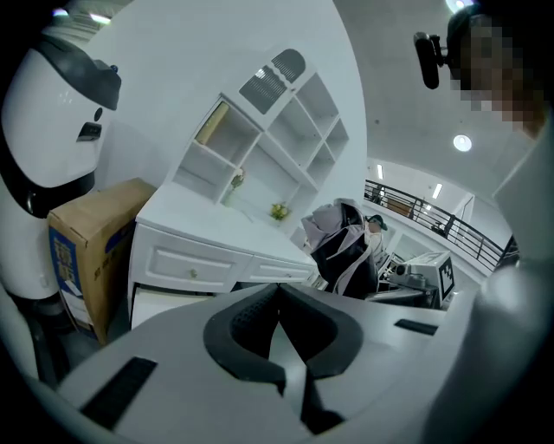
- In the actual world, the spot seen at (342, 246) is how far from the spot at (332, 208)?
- 50 mm
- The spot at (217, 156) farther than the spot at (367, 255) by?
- 455 mm
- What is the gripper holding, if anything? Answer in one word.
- Nothing
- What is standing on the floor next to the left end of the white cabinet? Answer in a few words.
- A cardboard box
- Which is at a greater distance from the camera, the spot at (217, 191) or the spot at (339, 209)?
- the spot at (217, 191)
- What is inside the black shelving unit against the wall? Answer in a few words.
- The shelving unit is white, not black.
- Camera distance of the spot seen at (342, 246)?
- 151 mm
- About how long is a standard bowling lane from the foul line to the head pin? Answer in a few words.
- 60 feet, about 18.3 metres
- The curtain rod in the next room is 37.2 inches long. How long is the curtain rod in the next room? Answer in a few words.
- 37.2 inches
